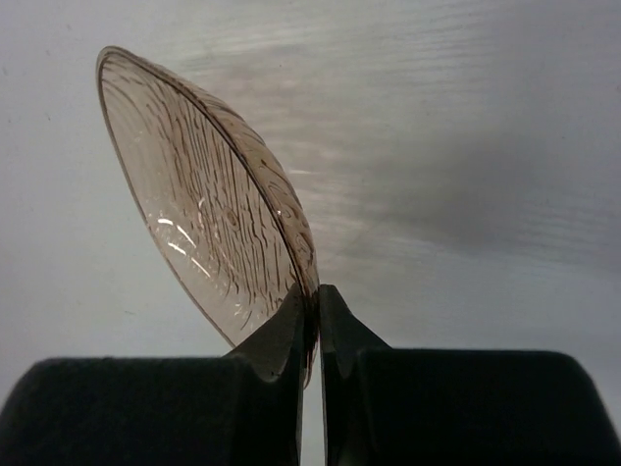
Which is farther from the spot the photo was taken from, the spot at pixel 507,356 or the spot at pixel 520,52? Tell me briefly.
The more distant is the spot at pixel 520,52.
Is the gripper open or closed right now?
The gripper is closed, with its fingertips pinched around the rim of an object.
How far off is the spot near 214,193 from whoever took this picture? A rough figure will do. Tell me briefly.
I'd estimate 6 inches.
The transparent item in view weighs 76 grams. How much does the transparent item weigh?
It weighs 76 grams.
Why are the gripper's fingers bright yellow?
They're black, not yellow.
Relative to the camera, is the spot at pixel 228,292 farther off than the spot at pixel 156,308? True or false?
false
Estimate the real-world distance between the spot near 214,193 and the spot at pixel 367,82. A rough figure will do. Tell me briefly.
Just about 3 inches.
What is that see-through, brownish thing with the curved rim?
It looks like a clear, brown-tinted dish or bowl with a rippled surface.
